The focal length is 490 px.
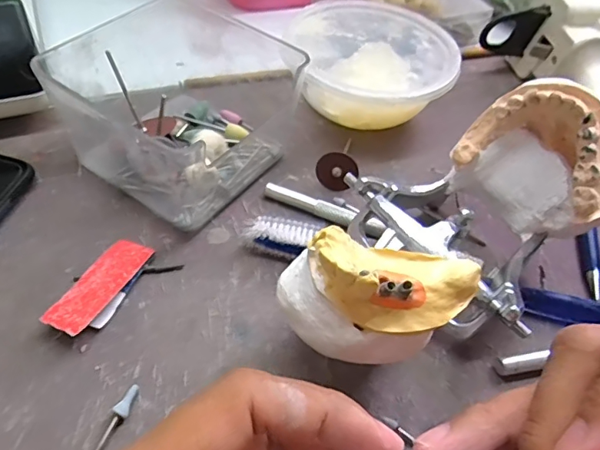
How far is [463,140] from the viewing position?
24.4 centimetres

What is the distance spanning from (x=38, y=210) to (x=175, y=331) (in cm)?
10.0

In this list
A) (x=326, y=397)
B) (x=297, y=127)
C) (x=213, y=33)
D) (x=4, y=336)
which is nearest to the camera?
(x=326, y=397)

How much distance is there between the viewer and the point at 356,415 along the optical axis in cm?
12.6

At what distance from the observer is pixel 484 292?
20.2 centimetres

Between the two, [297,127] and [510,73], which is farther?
[510,73]

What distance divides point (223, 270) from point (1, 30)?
164 mm

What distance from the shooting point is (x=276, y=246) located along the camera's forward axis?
0.232 metres

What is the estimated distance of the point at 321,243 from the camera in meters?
0.161

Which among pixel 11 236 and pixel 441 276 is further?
pixel 11 236

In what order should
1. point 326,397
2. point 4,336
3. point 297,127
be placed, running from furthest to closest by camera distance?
point 297,127
point 4,336
point 326,397

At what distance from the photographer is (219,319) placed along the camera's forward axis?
0.704 ft

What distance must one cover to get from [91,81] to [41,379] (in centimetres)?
14.9

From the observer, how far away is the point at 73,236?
235mm

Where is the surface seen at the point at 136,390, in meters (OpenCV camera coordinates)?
(-0.064, 0.065, 0.188)

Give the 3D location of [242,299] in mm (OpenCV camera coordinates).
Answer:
(-27, 34, 222)

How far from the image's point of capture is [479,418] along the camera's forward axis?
0.462 feet

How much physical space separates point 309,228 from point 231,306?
0.053m

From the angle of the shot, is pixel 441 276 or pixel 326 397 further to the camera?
pixel 441 276

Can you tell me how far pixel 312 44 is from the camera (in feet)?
0.967

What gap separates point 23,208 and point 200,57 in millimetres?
127

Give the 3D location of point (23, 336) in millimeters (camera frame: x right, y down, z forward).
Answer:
(-116, 47, 199)

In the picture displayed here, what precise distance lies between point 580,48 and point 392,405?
25.4 centimetres
